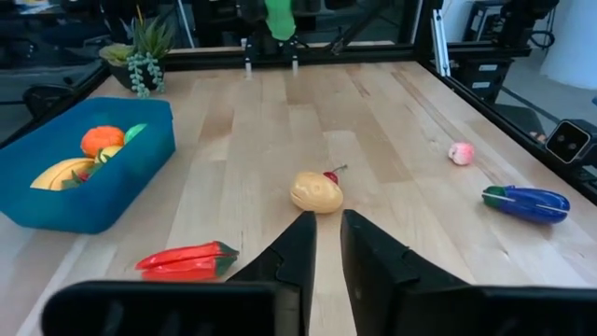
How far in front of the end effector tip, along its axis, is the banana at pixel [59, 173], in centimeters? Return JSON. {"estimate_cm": 21.7}
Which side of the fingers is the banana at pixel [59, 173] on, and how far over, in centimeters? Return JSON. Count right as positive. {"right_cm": -28.2}
